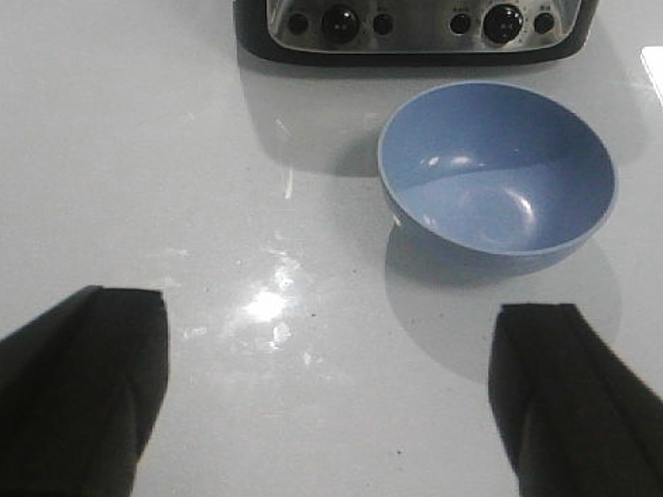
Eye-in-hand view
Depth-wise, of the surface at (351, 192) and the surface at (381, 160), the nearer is the surface at (381, 160).
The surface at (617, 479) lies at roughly 3 inches from the camera.
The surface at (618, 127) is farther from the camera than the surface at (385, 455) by 6 inches.
